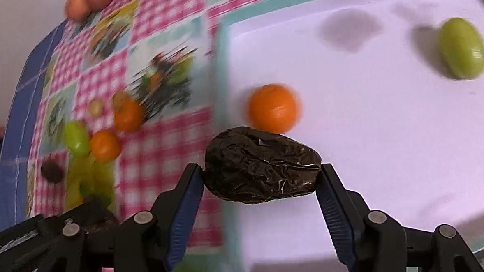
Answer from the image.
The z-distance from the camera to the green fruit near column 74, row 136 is 246mm.
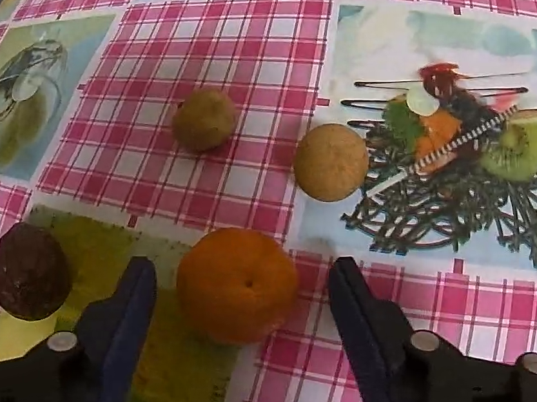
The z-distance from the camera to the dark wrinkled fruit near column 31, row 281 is 125mm.
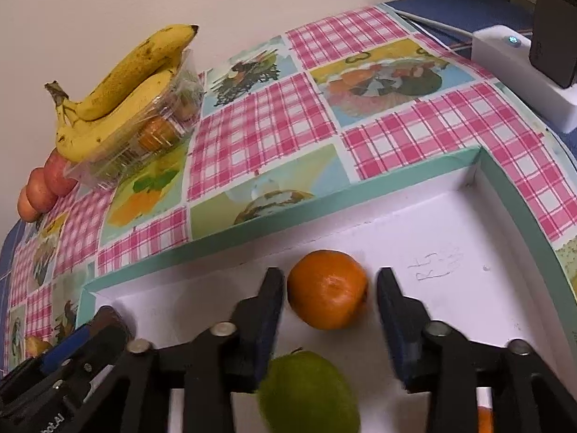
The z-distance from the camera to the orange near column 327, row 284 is 111mm.
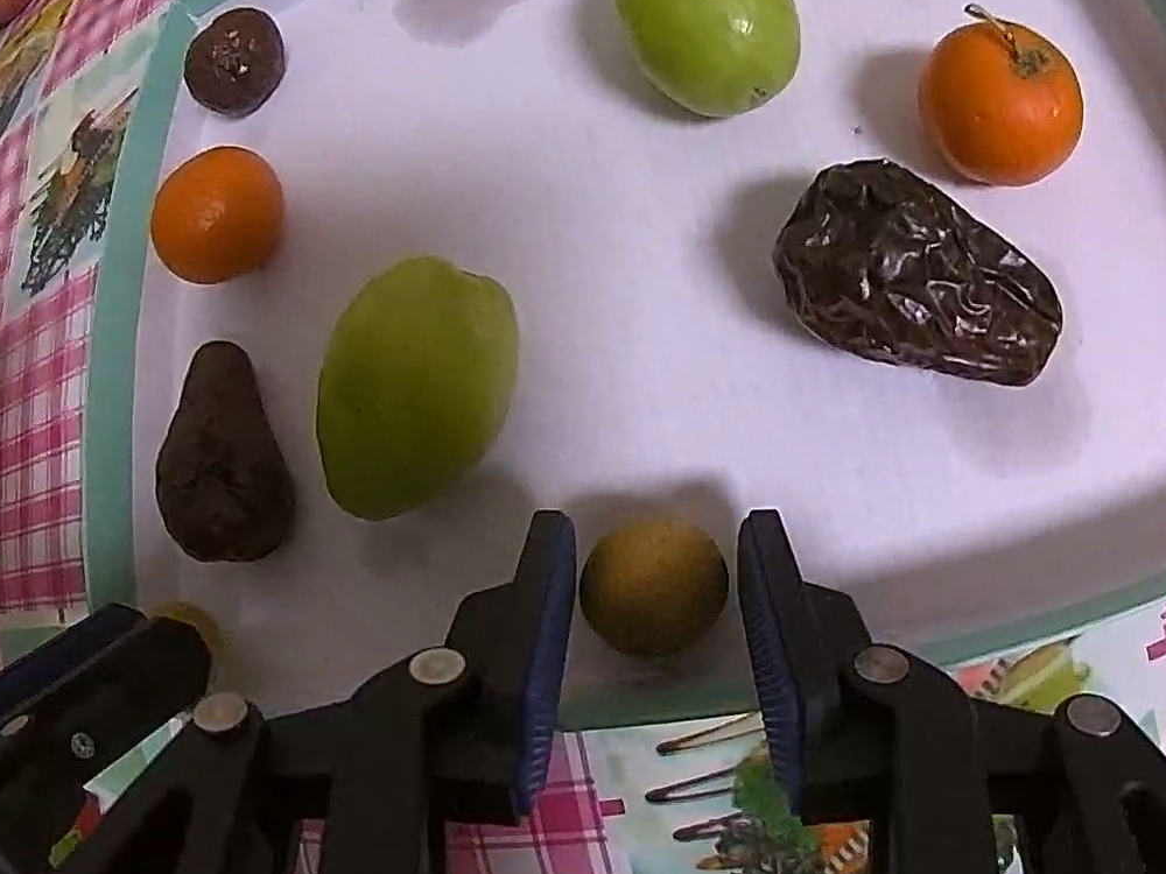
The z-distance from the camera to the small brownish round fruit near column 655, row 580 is 116mm.
